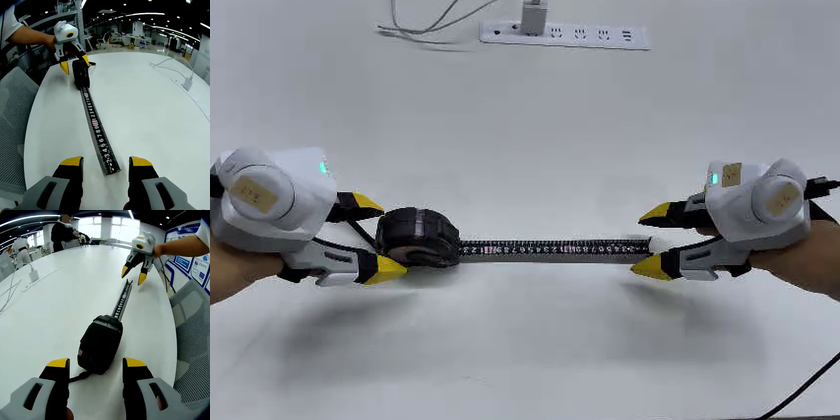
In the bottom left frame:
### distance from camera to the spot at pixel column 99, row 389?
Roughly 11.8 cm.

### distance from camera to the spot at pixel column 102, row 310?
Roughly 24.2 cm.

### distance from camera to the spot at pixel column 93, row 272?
Roughly 40.6 cm.

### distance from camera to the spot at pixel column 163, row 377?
Roughly 13.3 cm.

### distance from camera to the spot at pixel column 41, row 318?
Roughly 20.1 cm.

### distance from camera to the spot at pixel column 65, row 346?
Roughly 16.6 cm.

